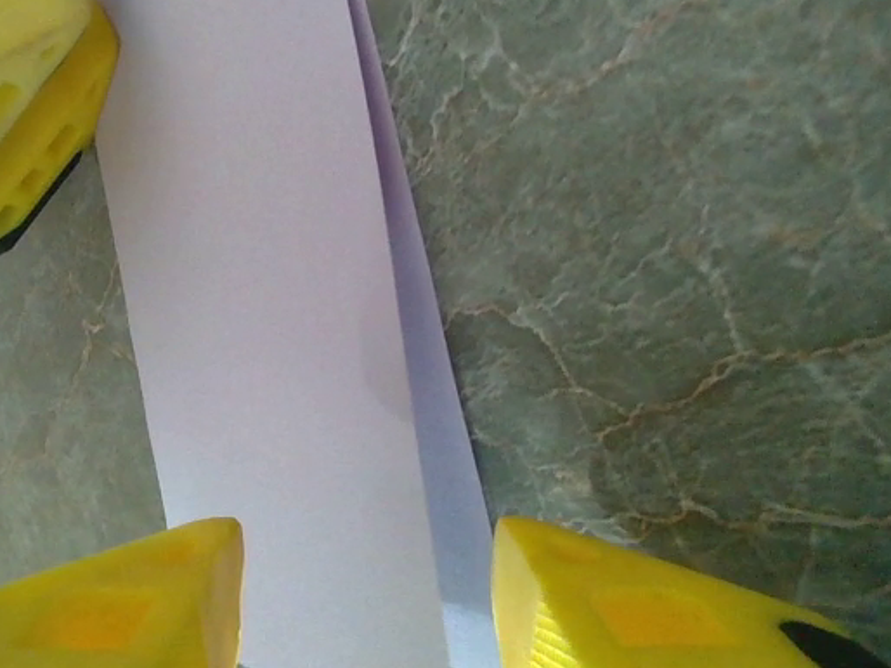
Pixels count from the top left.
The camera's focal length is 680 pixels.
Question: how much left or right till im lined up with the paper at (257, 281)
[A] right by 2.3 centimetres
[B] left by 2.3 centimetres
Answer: [B] left by 2.3 centimetres

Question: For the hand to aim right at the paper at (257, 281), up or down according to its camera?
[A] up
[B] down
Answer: [A] up

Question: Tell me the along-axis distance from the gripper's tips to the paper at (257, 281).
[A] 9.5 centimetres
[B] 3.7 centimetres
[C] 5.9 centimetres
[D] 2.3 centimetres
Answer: [C] 5.9 centimetres

